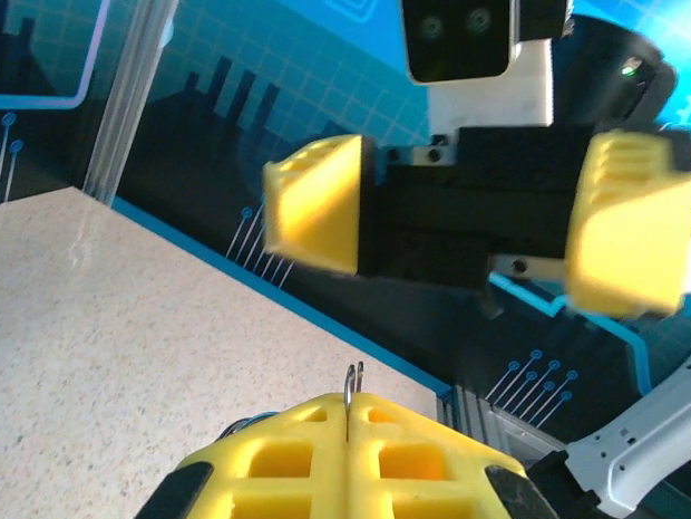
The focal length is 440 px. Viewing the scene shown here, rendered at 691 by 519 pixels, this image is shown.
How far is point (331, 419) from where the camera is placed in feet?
0.26

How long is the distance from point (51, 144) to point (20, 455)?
0.46m

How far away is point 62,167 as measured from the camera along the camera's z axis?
26.28 inches

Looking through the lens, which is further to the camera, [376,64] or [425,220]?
[376,64]

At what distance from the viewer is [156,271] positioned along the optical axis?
63.5 centimetres

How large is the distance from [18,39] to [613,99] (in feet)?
1.99

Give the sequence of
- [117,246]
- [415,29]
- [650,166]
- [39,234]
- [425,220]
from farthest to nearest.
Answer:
[117,246]
[39,234]
[425,220]
[415,29]
[650,166]

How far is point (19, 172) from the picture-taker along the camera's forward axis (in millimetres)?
592

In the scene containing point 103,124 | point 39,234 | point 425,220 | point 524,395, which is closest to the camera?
point 425,220

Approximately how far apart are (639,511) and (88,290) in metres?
0.86

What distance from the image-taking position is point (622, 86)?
21.9 cm

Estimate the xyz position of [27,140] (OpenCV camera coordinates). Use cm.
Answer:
(-43.0, -16.1, 57.7)

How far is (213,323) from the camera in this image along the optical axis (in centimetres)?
60.0

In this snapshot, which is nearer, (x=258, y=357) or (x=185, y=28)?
(x=258, y=357)

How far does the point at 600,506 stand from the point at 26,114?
0.79 meters

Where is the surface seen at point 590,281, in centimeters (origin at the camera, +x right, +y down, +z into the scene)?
(5.3, 0.5, 9.4)

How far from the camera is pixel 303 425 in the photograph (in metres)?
0.07

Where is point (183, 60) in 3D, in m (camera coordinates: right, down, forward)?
(-0.257, -0.314, 0.679)

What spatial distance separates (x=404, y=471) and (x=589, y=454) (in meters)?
0.47

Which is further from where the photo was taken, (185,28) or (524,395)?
(524,395)

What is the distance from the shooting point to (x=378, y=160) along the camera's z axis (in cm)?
19.8

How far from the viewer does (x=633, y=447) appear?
41.1 cm

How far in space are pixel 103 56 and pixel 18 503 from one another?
577 mm
